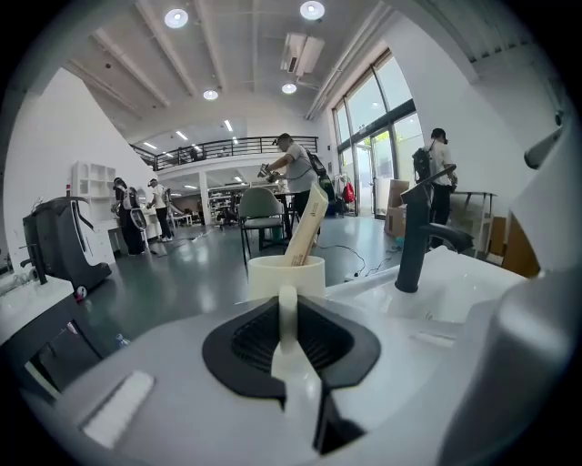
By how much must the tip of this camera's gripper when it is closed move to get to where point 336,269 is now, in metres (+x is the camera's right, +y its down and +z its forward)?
(0.446, 0.315, 1.118)

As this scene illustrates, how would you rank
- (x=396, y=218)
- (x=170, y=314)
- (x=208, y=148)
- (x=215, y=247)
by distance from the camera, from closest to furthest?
(x=170, y=314) < (x=396, y=218) < (x=215, y=247) < (x=208, y=148)

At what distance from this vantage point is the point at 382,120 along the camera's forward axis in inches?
99.95

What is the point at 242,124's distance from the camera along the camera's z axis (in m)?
5.481

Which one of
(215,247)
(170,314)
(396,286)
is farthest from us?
(215,247)

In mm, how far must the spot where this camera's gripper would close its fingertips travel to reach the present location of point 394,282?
227

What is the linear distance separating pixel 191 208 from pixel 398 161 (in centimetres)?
833.2

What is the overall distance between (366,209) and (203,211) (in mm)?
6302

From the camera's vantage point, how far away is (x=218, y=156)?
5.293 meters

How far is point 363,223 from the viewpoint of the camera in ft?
10.628

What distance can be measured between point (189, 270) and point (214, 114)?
706.3 centimetres

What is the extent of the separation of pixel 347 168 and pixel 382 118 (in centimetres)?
222.9

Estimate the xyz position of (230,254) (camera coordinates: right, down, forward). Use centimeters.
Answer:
(-83.2, 33.8, 186.7)

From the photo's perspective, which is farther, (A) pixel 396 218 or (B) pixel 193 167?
(B) pixel 193 167

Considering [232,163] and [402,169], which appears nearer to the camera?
[402,169]

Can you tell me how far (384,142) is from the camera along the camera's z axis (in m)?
2.806

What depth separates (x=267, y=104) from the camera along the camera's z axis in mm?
5003

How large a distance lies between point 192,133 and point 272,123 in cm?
399.5

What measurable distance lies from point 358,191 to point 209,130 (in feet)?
23.853

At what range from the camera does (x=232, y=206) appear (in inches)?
162.68

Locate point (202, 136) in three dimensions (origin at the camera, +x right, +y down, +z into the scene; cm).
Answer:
(-425.3, -463.6, 533.4)

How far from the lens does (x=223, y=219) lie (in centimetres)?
461.2

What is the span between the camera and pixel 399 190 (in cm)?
200.5

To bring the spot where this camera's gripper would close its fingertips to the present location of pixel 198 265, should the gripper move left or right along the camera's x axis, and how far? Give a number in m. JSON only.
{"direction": "left", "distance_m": 1.143}

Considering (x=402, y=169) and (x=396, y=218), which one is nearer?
(x=396, y=218)

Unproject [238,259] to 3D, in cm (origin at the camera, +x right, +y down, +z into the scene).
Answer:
(-63.3, 36.8, 166.5)

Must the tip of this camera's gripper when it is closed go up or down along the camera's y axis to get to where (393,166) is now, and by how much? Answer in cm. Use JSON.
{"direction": "up", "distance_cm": 160.5}
